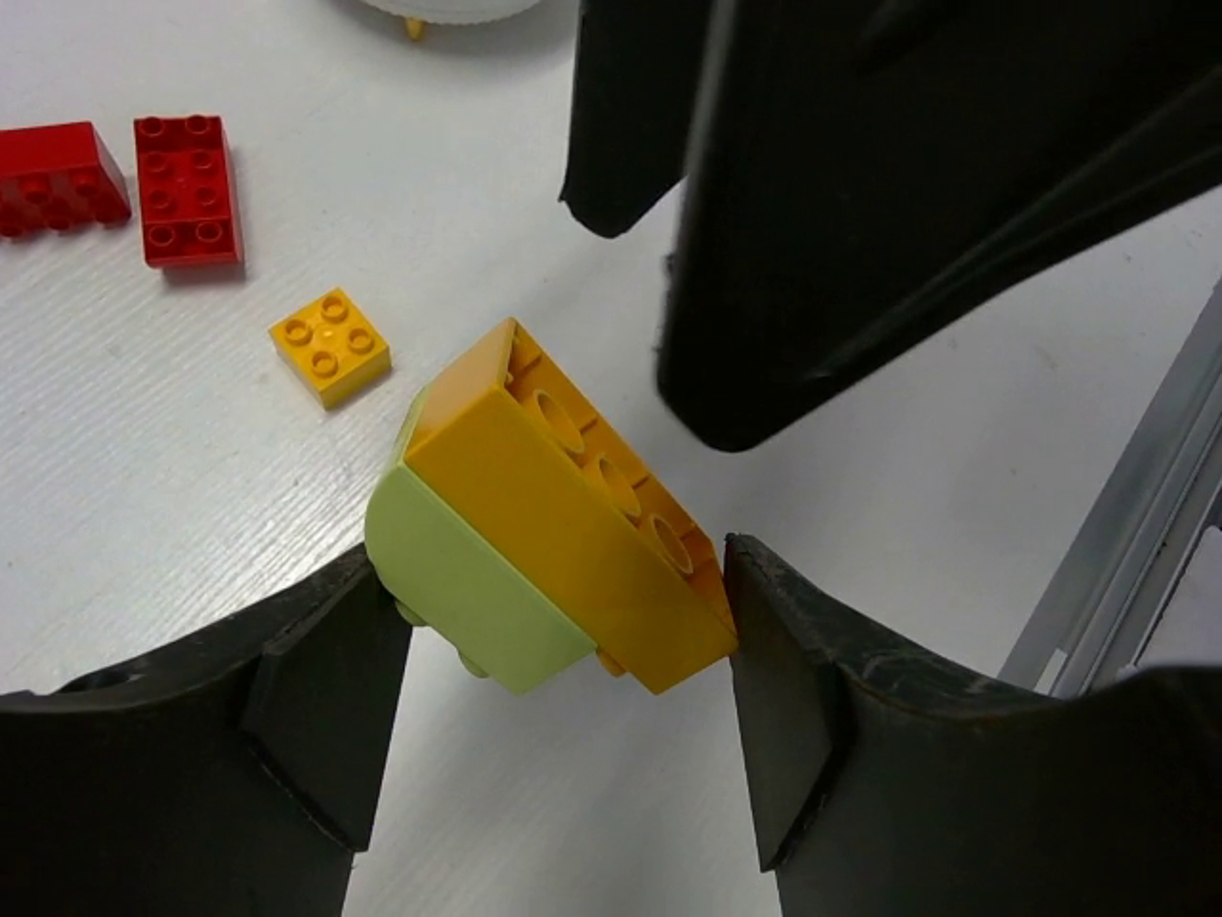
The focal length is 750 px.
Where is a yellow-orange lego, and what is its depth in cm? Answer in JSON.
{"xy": [510, 444], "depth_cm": 11.0}
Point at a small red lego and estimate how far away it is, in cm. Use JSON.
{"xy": [188, 201], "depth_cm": 28.2}
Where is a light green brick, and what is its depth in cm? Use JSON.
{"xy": [447, 577], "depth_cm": 12.0}
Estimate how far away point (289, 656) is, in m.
0.087
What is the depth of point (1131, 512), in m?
0.355
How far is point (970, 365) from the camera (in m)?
0.360
